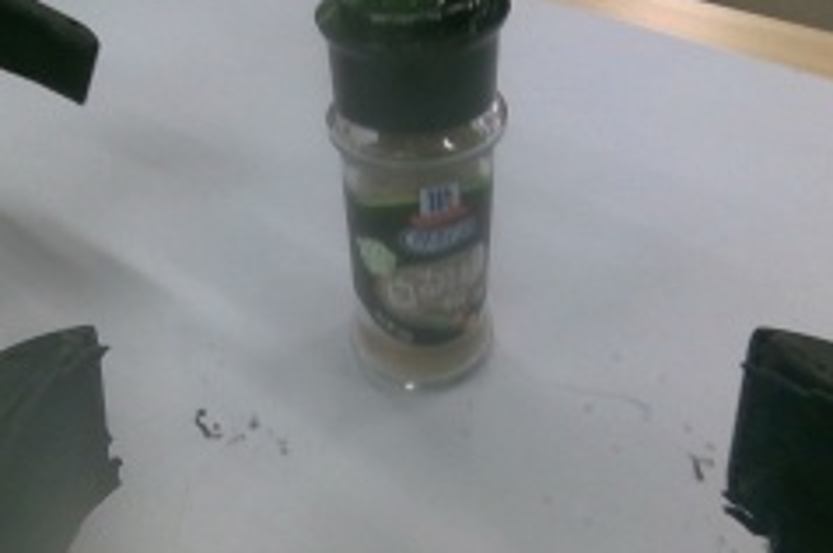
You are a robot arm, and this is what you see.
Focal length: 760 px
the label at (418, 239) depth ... 18.3 centimeters
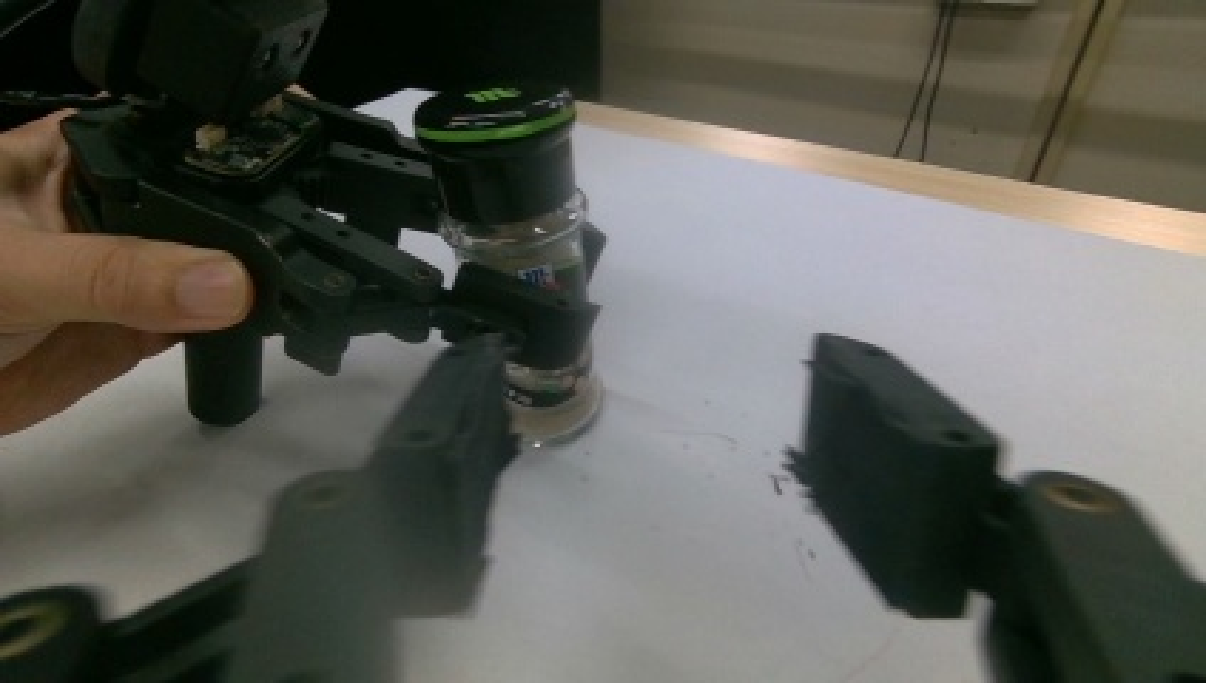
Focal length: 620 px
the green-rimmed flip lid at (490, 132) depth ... 14.8 centimeters
